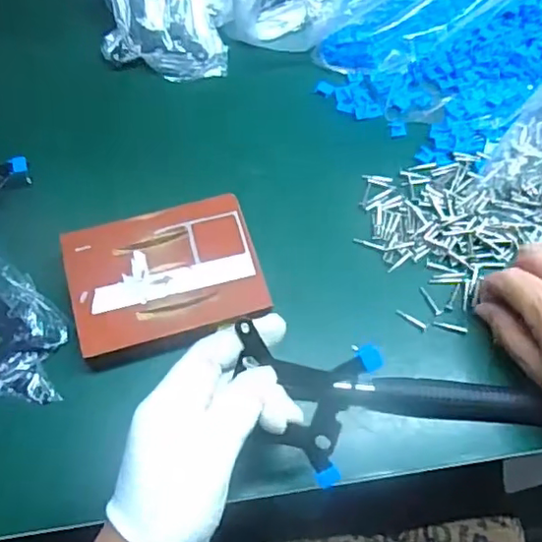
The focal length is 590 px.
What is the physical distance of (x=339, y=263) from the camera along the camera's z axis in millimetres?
469

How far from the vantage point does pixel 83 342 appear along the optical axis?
1.311 ft

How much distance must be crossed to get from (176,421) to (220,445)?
27mm

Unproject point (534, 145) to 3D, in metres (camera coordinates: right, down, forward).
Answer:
(0.224, -0.106, 0.517)

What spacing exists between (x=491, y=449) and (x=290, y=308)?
0.173 m

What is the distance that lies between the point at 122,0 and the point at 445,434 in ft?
1.477

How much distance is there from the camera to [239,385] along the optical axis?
328 millimetres

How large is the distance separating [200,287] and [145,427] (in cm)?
13.5

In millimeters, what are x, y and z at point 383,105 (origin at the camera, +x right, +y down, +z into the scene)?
(98, -145, 532)

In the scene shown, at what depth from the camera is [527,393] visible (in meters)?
0.426

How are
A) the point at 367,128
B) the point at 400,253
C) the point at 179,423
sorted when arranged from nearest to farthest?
the point at 179,423, the point at 400,253, the point at 367,128

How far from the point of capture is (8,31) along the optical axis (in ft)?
1.843

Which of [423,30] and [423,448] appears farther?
[423,30]

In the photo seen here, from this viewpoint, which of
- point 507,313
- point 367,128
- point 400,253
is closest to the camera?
point 507,313

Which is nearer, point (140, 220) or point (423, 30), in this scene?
point (140, 220)

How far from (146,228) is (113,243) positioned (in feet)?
0.087

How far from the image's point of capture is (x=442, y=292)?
46.3 centimetres

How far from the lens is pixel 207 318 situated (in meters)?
0.421

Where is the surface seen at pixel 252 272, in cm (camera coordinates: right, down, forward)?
(-1.4, 0.2, 43.1)

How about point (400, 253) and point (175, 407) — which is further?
point (400, 253)

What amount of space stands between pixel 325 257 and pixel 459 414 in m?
0.153

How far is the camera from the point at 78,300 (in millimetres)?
414

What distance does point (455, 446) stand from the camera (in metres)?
0.422
